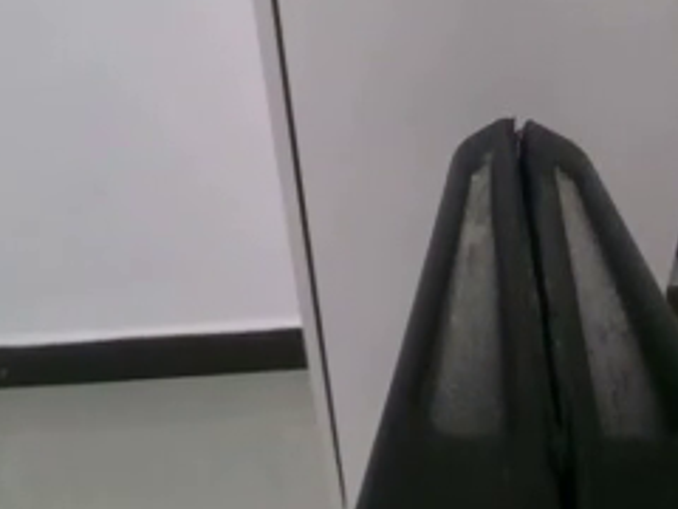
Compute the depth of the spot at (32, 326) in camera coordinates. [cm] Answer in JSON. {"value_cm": 121}
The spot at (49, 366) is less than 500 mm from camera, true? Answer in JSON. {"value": false}
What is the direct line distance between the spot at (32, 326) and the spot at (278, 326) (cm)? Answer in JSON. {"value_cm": 30}
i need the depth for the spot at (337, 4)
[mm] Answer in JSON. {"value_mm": 520}
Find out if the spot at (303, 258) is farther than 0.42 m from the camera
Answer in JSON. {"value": true}
